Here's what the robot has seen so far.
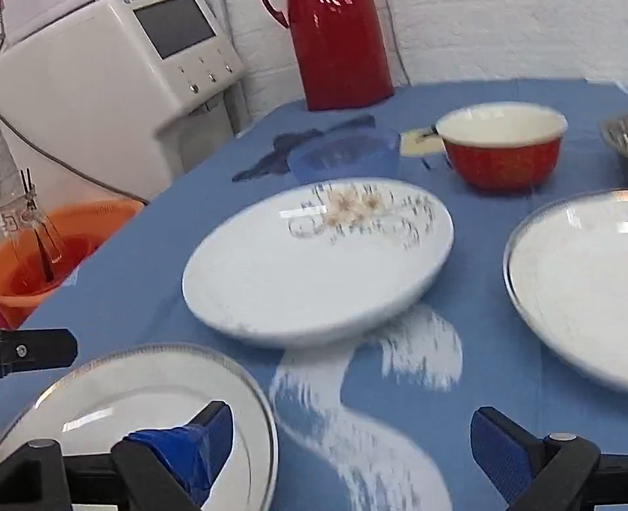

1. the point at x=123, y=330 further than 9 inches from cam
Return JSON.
{"answer": true}
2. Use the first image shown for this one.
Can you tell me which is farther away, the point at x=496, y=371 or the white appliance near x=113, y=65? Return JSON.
{"answer": "white appliance near x=113, y=65"}
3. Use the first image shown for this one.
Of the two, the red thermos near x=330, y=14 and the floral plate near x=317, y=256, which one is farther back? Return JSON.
{"answer": "red thermos"}
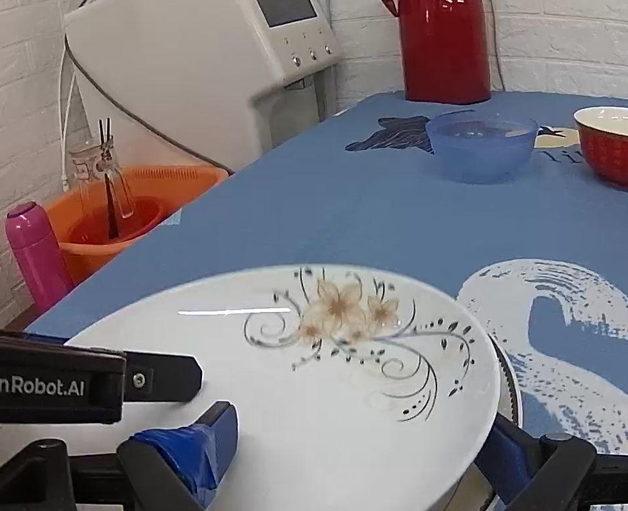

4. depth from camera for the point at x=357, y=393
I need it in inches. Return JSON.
{"answer_in": 6.4}
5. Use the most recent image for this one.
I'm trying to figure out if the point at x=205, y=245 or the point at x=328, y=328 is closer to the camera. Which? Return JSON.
{"answer": "point at x=328, y=328"}
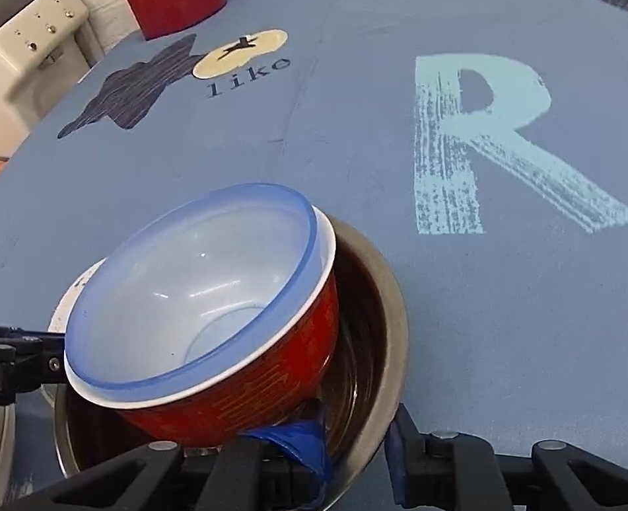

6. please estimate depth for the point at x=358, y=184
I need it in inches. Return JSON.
{"answer_in": 11.3}
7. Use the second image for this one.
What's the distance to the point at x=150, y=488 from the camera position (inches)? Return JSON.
{"answer_in": 2.8}
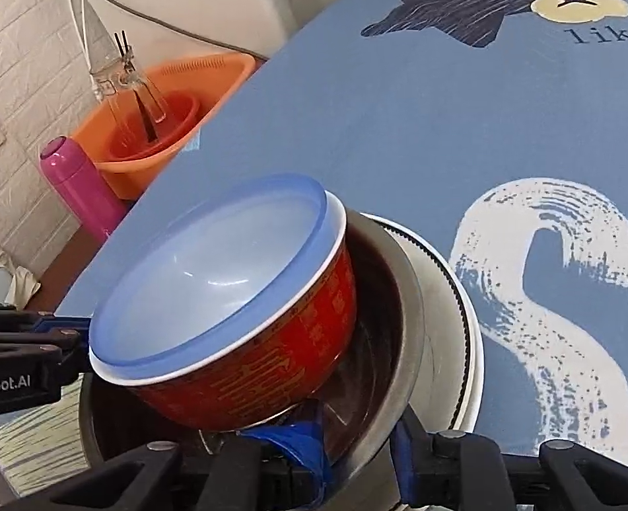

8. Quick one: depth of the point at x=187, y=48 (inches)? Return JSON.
{"answer_in": 31.5}
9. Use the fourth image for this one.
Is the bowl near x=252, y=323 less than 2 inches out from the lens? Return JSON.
{"answer": false}
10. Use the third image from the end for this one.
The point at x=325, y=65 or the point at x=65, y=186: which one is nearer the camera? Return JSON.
{"answer": "point at x=325, y=65"}
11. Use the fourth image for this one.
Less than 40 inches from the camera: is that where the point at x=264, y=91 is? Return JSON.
{"answer": true}
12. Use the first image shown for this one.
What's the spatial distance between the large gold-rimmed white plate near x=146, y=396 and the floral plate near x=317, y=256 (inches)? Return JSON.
{"answer_in": 6.4}
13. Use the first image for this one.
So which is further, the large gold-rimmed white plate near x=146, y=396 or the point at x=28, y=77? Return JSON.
{"answer": "point at x=28, y=77"}
